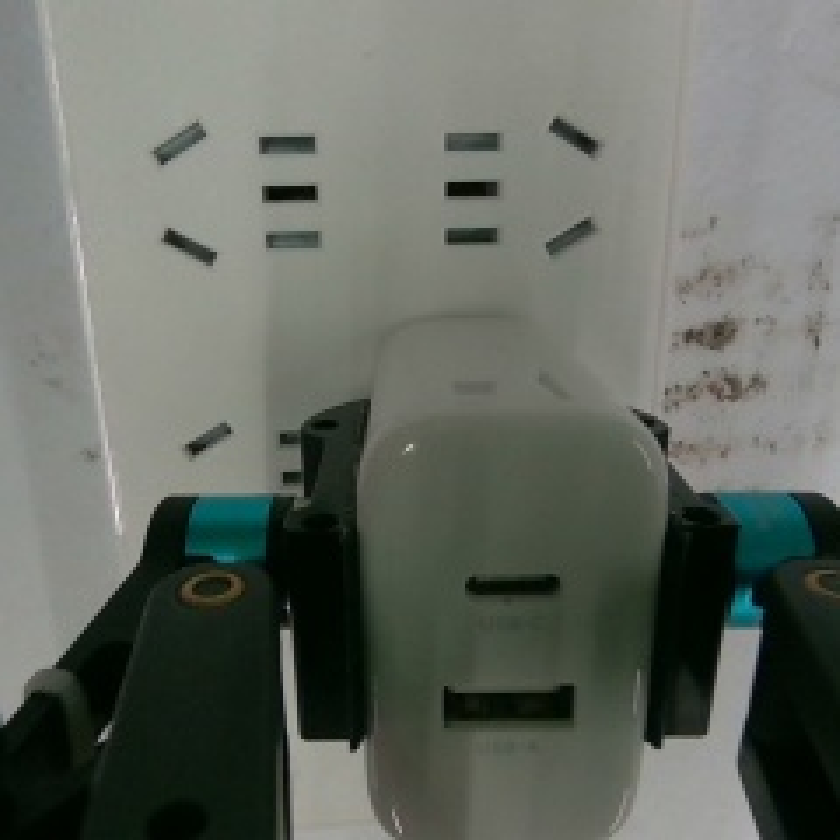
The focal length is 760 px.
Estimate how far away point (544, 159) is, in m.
0.105
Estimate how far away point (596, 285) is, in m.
0.111
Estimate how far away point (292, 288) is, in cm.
10.8
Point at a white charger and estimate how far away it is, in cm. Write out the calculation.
Position in the image: (516, 463)
Edges: (362, 579), (656, 579)
Size in pixels = 656 − 362 = 294 px
Physical size ≈ 2.9 cm
Distance = focal length × physical size ÷ size in pixels = 760 × 2.9 ÷ 294 = 7.5 cm
